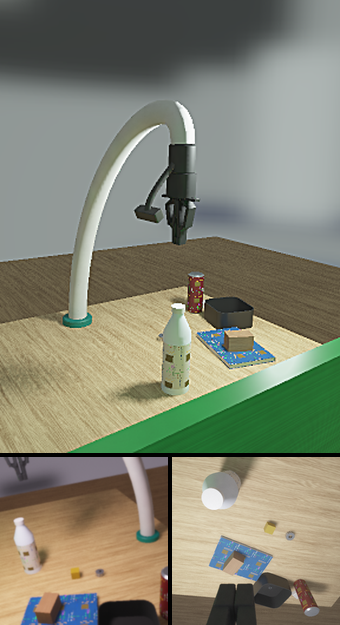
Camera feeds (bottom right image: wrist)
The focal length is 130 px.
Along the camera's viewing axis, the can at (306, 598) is 473 mm out.
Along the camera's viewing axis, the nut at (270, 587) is 567 mm out.
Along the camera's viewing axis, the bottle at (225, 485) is 208 mm out.
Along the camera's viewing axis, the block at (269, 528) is 397 mm out.
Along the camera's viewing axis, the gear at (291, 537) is 439 mm out.
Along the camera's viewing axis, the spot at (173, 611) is 2060 mm out.
